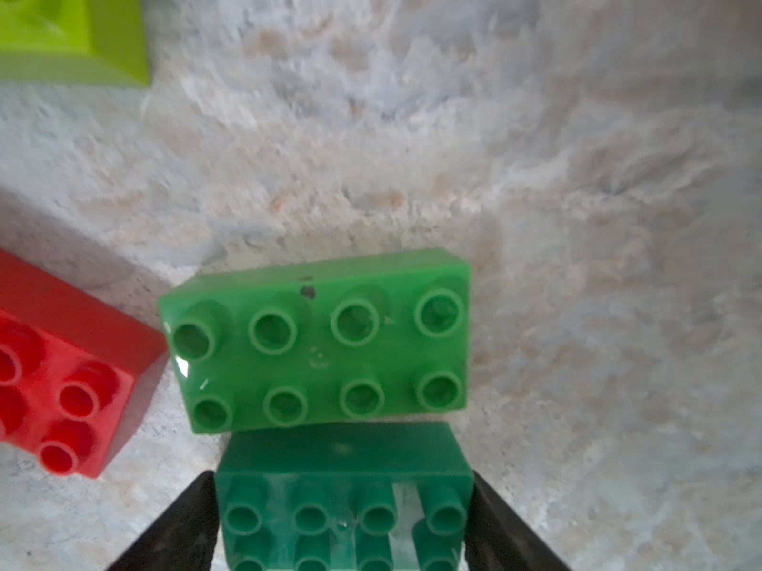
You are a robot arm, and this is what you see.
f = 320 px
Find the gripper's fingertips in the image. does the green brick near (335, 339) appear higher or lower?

higher

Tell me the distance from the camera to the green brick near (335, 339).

approx. 6.7 centimetres

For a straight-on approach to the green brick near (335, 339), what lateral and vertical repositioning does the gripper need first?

0.0 centimetres to the left, 5.1 centimetres up

